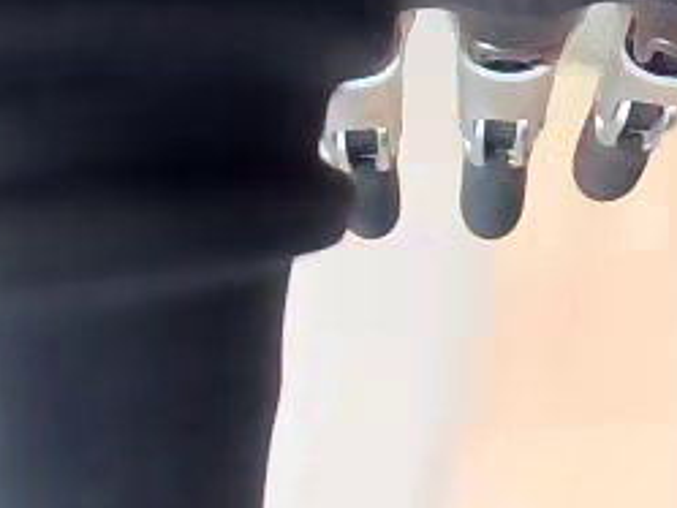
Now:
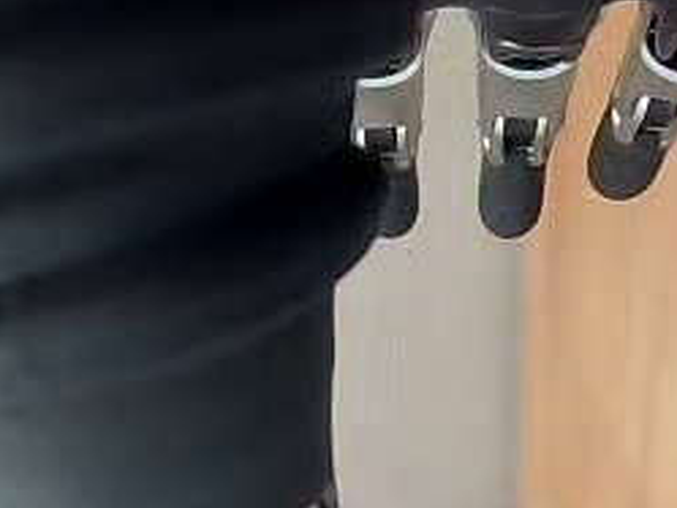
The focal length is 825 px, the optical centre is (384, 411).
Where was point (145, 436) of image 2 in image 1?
on the gripper
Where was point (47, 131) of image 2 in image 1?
on the gripper
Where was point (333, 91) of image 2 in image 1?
on the gripper
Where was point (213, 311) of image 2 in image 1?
on the gripper
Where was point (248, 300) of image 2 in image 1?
on the gripper
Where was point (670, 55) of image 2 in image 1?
on the gripper
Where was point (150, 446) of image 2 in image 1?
on the gripper
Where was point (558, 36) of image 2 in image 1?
on the gripper
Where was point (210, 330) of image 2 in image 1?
on the gripper
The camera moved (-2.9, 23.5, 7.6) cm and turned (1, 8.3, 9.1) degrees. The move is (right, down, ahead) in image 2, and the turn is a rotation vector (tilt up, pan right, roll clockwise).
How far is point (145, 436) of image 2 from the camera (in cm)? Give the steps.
Same point in image 1: it moves with the camera, so can't triangulate
Depth ≈ 6.7 cm
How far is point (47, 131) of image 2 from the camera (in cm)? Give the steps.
Same point in image 1: it moves with the camera, so can't triangulate
Depth ≈ 5.0 cm
